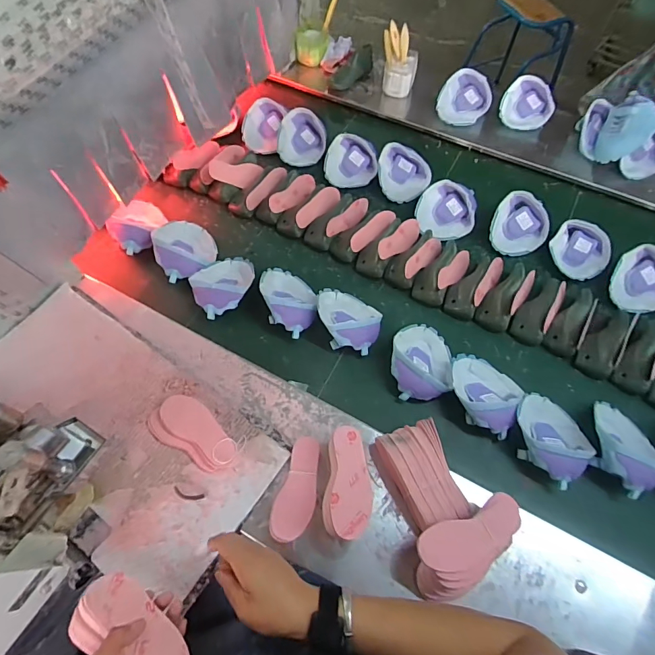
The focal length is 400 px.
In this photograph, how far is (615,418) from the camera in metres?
0.74

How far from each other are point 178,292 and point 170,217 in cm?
22.9

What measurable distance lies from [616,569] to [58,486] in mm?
807

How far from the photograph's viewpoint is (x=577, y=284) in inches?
34.42

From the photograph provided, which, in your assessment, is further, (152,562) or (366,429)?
(366,429)

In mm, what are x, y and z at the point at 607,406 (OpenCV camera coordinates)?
(515, 146, 736)

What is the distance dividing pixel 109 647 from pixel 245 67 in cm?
116.7

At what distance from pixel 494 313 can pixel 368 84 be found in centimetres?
80.4

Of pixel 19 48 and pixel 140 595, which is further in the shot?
pixel 19 48

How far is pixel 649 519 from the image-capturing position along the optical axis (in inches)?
24.65

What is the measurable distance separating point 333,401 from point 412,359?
0.17 m

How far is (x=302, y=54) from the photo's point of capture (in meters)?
1.18

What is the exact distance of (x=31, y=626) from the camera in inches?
20.50

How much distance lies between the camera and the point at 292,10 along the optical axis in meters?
1.10

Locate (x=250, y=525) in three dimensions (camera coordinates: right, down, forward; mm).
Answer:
(-120, 307, 620)

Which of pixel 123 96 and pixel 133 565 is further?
pixel 123 96

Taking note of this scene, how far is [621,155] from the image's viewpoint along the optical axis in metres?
0.99

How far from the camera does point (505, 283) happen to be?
0.84 meters

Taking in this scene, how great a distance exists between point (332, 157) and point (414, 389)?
2.058ft

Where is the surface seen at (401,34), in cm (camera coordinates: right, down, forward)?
(20.2, -80.3, 109.7)

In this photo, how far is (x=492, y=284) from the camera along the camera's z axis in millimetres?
851

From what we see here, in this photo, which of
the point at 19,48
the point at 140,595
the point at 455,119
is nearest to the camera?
the point at 140,595

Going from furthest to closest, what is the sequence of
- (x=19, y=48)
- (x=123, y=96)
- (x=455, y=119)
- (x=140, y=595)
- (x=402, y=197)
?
(x=455, y=119)
(x=402, y=197)
(x=123, y=96)
(x=19, y=48)
(x=140, y=595)
